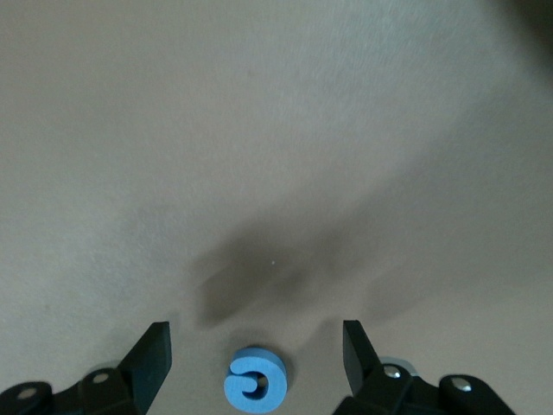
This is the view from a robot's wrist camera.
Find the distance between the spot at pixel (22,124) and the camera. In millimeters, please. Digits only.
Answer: 160
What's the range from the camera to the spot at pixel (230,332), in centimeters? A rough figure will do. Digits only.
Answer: 17
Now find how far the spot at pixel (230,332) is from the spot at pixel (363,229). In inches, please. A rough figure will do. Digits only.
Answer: 3
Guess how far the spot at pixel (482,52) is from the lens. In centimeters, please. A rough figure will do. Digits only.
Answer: 15
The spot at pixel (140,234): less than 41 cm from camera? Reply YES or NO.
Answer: YES
